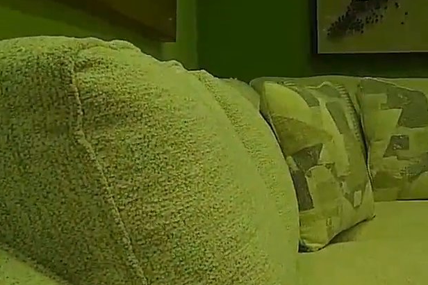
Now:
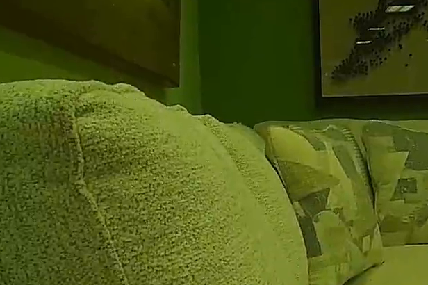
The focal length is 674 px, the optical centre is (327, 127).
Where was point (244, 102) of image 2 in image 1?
[241, 56]
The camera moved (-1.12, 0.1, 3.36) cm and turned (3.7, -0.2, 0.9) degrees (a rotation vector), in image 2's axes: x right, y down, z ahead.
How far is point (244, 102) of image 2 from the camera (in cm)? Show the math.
In image 1: (241, 56)
Lens distortion: small
Without the rotation = (241, 56) rotated by (-3.7, 0.2, -0.9) degrees = (243, 101)
Parallax in x = 243 − 244 = -1 px, too small to triangulate
Depth by eye ≈ 272.0 cm
